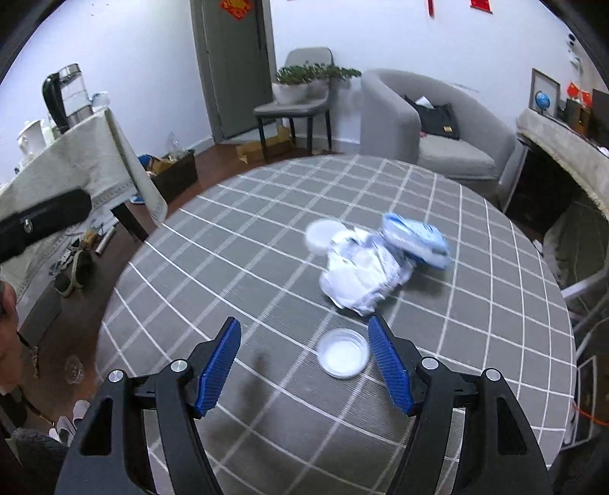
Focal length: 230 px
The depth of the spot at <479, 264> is 7.1 in.
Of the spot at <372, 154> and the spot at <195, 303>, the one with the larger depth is the spot at <372, 154>.
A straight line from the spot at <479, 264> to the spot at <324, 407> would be 7.4 in long.
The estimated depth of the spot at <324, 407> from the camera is 4.6 in.
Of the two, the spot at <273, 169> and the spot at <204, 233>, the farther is the spot at <273, 169>.
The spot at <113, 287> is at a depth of 34.7 in.
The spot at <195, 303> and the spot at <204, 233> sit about 3.6 in from each other.
